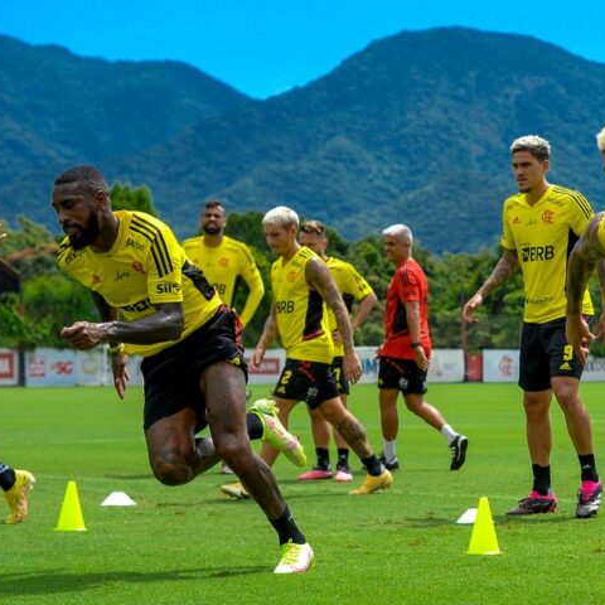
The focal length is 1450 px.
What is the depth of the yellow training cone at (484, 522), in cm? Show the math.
Edge pixels: (484, 496), (484, 555)
Real size ≈ 34.7 cm
Size in the image = 555 - 496 = 59 px
Depth = focal length * real size / size in the image = 1450 * 34.7 / 59 = 852.8 cm
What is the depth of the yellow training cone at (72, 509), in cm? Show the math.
Edge pixels: (70, 480), (70, 532)
Real size ≈ 36.1 cm
Size in the image = 532 - 480 = 52 px
Depth = focal length * real size / size in the image = 1450 * 36.1 / 52 = 1006.6 cm
